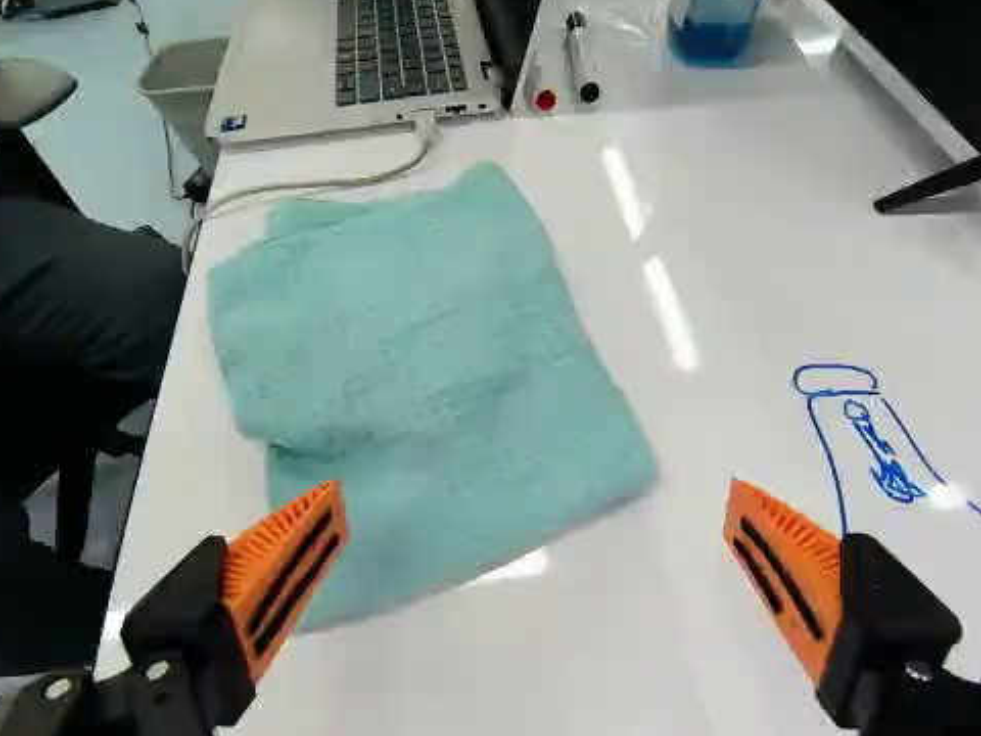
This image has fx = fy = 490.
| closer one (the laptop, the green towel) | green towel |
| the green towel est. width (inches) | 6.7 |
